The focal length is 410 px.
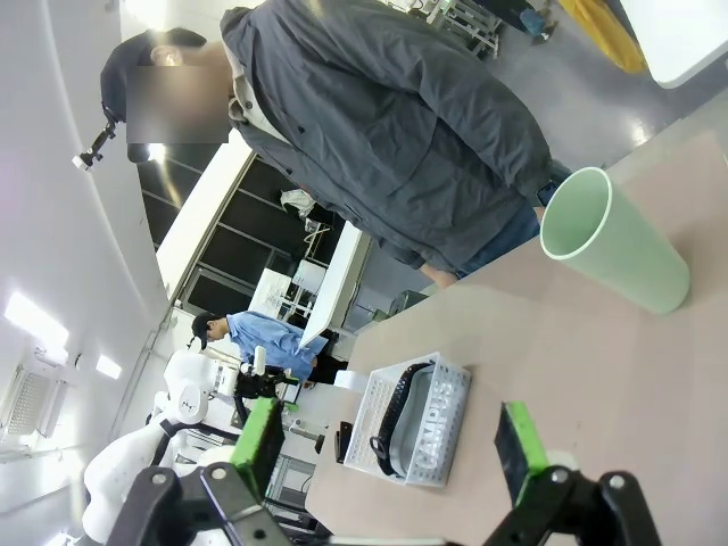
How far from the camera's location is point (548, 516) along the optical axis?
7.7 cm

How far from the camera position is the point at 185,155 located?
4782mm

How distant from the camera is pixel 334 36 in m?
0.574

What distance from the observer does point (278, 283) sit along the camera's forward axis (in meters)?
4.272

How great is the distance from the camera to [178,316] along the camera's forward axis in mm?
5464

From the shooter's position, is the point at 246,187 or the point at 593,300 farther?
the point at 246,187

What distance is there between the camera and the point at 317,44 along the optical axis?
1.923 feet

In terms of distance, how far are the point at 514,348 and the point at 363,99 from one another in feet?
1.575

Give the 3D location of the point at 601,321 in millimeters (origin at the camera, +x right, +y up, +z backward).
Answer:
(300, -43, -448)

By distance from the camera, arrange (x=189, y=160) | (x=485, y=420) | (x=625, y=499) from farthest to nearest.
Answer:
(x=189, y=160), (x=485, y=420), (x=625, y=499)

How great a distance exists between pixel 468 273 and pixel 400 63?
50.0cm

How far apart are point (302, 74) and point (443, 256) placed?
0.459 m

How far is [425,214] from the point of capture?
0.760m

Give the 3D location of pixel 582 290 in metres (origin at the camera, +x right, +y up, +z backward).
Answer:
(0.307, -0.006, -0.507)

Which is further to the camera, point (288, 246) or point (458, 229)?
point (288, 246)

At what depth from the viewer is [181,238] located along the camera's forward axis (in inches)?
203.91

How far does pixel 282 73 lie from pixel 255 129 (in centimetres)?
16.4

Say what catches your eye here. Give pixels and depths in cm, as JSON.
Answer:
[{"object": "pale green cup", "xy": [614, 245], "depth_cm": 29.1}]
